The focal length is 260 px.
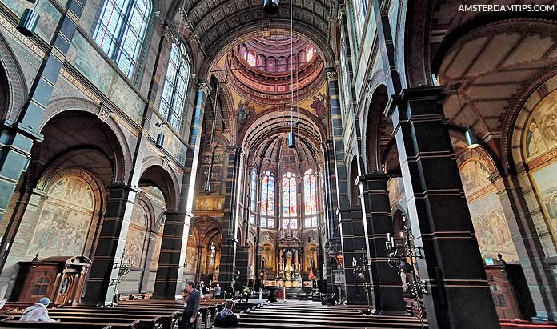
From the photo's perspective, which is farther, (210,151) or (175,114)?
(210,151)

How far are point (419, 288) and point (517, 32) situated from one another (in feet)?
19.7

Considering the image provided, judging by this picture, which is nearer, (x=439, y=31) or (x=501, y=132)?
(x=439, y=31)

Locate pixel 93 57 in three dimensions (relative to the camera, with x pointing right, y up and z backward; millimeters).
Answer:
(-5511, 3190, -7781)

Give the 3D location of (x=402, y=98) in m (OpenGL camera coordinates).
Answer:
(2.19, 1.17, -4.61)

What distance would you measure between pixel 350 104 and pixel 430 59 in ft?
15.5

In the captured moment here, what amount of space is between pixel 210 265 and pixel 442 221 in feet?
71.8

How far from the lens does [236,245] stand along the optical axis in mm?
20859

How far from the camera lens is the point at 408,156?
446 centimetres

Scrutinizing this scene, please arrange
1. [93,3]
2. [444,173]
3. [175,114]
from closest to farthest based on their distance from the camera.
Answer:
[444,173], [93,3], [175,114]

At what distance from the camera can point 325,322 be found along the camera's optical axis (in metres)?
4.61

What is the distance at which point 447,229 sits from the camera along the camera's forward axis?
387cm

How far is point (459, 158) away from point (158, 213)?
53.2 ft

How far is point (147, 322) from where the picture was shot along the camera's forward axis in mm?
4949

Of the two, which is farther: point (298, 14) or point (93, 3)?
point (298, 14)

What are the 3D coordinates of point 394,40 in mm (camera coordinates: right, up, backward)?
(2395, 2569, -5418)

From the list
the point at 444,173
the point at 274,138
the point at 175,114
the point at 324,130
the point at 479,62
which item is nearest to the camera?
the point at 444,173

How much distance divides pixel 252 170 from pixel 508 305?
22785 millimetres

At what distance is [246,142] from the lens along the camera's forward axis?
78.1ft

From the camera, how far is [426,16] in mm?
4586

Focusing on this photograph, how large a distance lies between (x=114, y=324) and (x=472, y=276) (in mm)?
5441

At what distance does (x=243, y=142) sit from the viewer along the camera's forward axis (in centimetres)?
2269

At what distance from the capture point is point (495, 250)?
933cm
